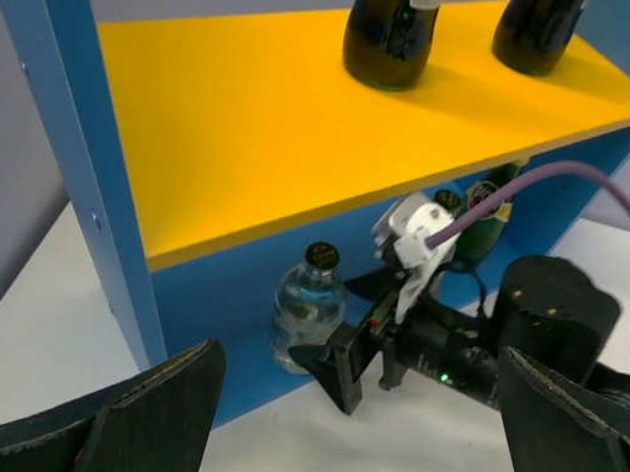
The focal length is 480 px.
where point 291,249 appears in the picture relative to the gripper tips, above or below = above
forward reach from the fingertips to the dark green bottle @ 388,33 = 26.6 cm
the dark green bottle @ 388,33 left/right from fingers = right by 1.0 cm
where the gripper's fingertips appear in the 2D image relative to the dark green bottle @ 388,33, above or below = below
